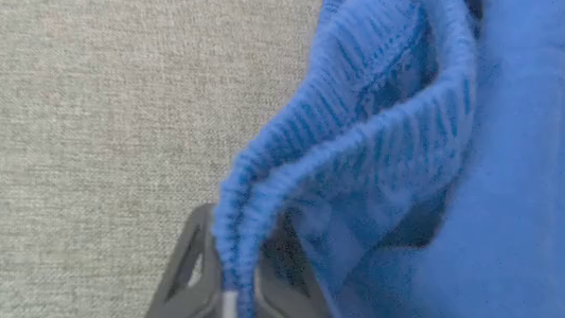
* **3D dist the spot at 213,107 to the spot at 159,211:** 0.04 metres
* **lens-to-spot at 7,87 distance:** 0.14 metres
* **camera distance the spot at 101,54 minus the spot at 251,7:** -0.03 metres
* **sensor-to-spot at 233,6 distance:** 0.19 metres
